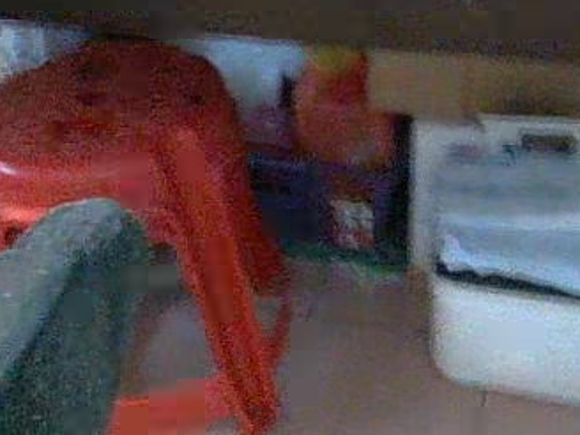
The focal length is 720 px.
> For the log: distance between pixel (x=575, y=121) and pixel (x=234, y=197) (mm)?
439 mm
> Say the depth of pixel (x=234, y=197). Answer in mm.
796 mm
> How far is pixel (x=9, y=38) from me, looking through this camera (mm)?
1151 mm
